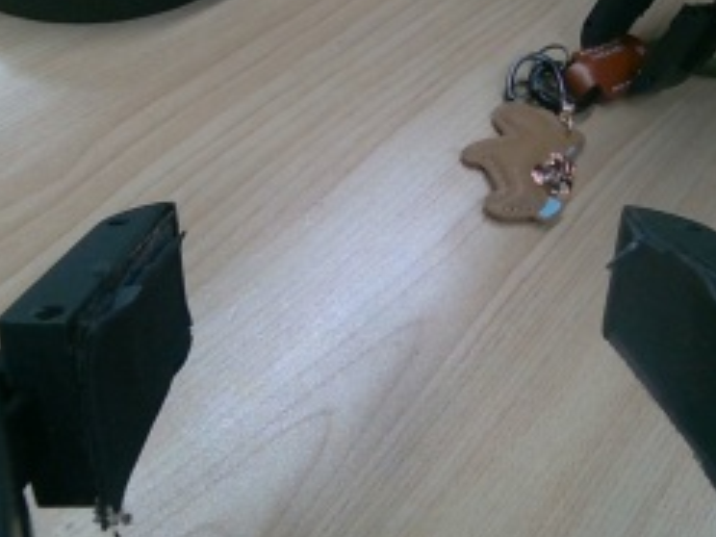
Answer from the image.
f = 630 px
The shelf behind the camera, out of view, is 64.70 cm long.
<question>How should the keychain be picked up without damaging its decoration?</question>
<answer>Grip it gently by its soft body or its metal ring, and avoid pulling on the small attached ornament.</answer>
<question>Work out how far the spot at (524, 163) is from the point at (518, 373). A rough figure will do. Reply in plain English.</question>
<answer>The straight-line distance between the spot at (524, 163) and the point at (518, 373) is 8 cm.</answer>
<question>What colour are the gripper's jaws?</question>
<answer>The gripper's jaws are black.</answer>
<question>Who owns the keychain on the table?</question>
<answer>I can't tell who owns it from the photo.</answer>
<question>the depth at the point at (56, 376)? A rough figure will do. Reply in plain English.</question>
<answer>The point at (56, 376) lies at roughly 7 cm from the camera.</answer>
<question>Is the spot at (524, 163) at a shallower depth than the point at (708, 345)?</question>
<answer>nope</answer>
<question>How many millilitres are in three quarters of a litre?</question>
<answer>750 millilitres</answer>
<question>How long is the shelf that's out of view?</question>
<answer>64.70 cm</answer>
